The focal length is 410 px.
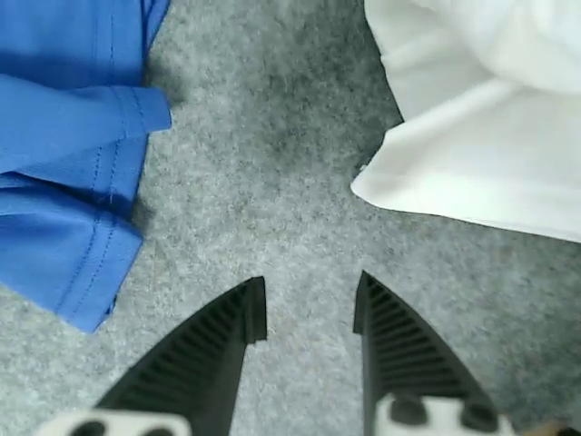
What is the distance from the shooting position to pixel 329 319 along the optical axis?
0.181 m

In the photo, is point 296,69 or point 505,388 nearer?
point 296,69

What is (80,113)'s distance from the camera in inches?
5.22

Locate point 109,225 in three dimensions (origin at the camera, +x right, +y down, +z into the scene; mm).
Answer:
(-70, 2, 159)

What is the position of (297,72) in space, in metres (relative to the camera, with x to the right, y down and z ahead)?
(0.003, -0.055, 0.155)

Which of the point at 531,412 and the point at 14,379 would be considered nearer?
the point at 531,412

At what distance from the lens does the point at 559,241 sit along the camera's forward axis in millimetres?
162

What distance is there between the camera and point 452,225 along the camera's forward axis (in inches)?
6.50

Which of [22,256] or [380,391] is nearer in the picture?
[380,391]

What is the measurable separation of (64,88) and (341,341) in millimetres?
150

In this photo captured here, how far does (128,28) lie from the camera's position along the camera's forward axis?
0.147 meters

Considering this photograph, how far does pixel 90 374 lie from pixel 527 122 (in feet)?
0.730

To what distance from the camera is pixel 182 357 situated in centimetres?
9.4

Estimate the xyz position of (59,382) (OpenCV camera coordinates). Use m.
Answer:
(-0.115, 0.082, 0.207)

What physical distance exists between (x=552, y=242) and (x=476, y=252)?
2.9 centimetres

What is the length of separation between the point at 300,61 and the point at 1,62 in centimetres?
10.6

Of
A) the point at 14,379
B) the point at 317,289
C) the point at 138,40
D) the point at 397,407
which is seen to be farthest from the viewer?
the point at 14,379

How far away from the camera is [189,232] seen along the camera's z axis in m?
0.177

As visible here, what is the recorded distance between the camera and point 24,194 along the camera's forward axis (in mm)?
151

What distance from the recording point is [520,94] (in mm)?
147

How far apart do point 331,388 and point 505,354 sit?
7.7 cm

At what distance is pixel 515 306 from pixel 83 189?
0.181 meters

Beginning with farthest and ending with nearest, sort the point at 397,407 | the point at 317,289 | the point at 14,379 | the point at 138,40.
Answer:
the point at 14,379
the point at 317,289
the point at 138,40
the point at 397,407
